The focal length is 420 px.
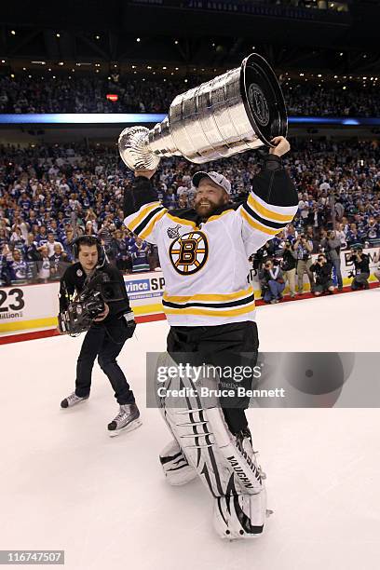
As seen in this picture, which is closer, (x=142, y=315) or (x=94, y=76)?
(x=142, y=315)

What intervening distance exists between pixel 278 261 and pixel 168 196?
5097 millimetres

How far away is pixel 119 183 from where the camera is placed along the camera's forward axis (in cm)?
1365

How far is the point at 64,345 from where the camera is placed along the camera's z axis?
5.77m

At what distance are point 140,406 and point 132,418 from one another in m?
0.42

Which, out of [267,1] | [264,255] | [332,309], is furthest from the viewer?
[267,1]

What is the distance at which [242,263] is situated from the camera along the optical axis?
198 centimetres

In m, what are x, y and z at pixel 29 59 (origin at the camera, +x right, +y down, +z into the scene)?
(-6.42, -9.02, 16.89)

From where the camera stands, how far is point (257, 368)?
3.98 metres

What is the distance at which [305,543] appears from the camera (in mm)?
1957

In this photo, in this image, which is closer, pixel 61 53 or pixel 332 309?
pixel 332 309

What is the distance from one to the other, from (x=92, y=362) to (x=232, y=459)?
189cm

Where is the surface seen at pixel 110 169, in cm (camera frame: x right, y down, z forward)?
(-286, -414, 1521)

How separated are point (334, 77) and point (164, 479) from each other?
2446 cm

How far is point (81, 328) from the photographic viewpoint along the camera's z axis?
10.9 ft

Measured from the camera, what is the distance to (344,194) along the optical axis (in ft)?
48.1

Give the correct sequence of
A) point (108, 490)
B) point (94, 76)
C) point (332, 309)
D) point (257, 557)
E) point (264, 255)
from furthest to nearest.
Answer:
point (94, 76)
point (264, 255)
point (332, 309)
point (108, 490)
point (257, 557)

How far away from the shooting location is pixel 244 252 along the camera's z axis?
78.4 inches

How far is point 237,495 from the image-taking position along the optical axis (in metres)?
2.07

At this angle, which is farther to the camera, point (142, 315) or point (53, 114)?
point (53, 114)

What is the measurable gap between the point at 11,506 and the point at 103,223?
786cm

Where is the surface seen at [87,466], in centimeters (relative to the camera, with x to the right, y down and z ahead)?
(-67, 119, 277)

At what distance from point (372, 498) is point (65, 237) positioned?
761 cm
